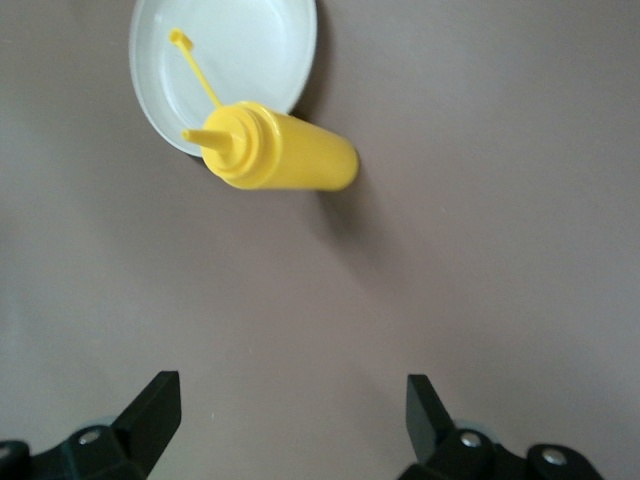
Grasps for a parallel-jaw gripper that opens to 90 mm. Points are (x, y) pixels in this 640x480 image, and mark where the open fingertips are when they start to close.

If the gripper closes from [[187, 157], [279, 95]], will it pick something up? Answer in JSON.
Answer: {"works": true}

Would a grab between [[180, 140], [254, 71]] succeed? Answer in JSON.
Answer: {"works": false, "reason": "slips"}

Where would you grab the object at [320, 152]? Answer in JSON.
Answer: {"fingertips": [[202, 80], [275, 212]]}

